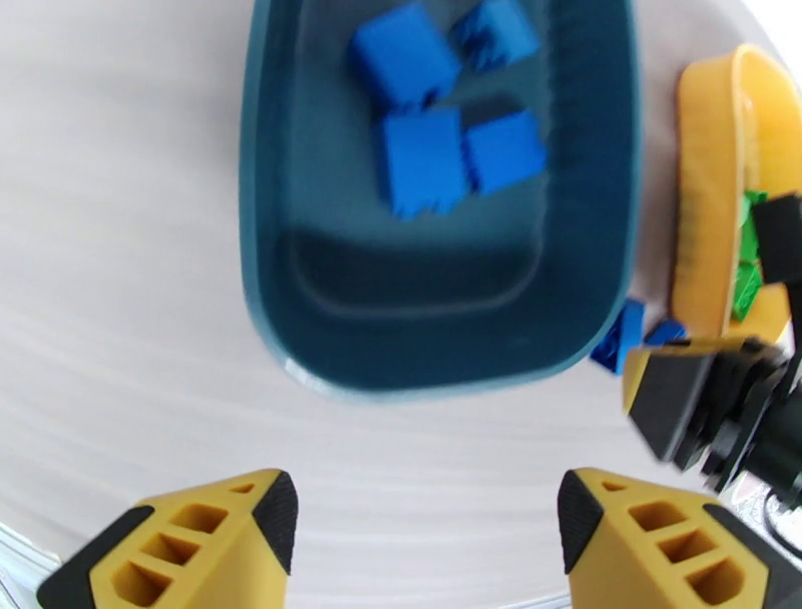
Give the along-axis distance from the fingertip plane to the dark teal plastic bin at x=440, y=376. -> Approx. 76 millimetres.
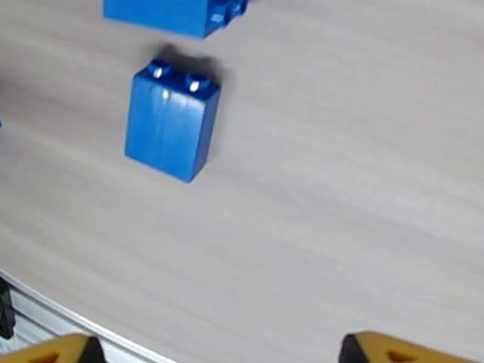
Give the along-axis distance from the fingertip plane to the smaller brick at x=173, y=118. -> Approx. 111 millimetres.
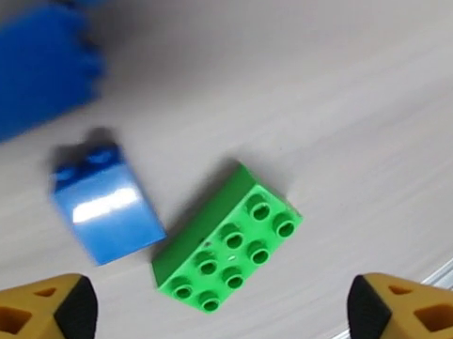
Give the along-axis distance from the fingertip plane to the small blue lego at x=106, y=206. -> Approx. 50 millimetres.
